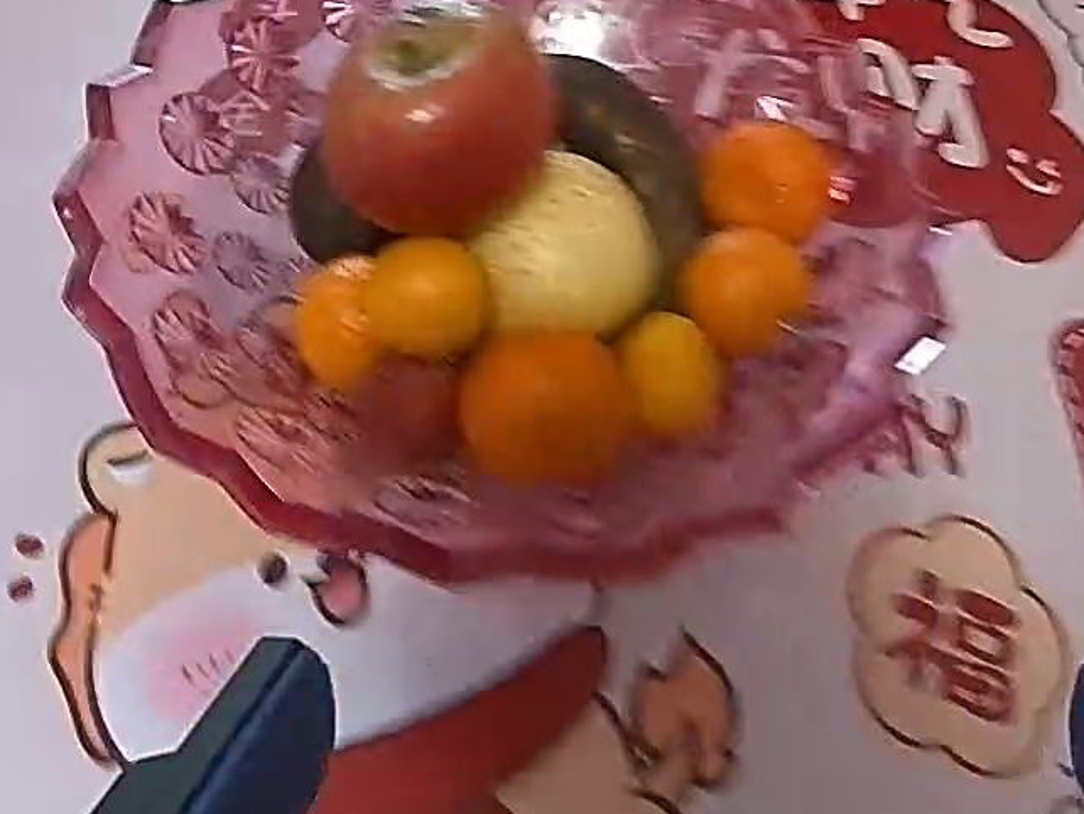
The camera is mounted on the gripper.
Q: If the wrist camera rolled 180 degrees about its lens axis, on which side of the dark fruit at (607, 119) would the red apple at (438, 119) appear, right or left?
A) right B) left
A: A)
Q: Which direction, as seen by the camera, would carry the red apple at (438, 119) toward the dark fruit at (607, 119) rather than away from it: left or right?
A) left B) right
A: B)
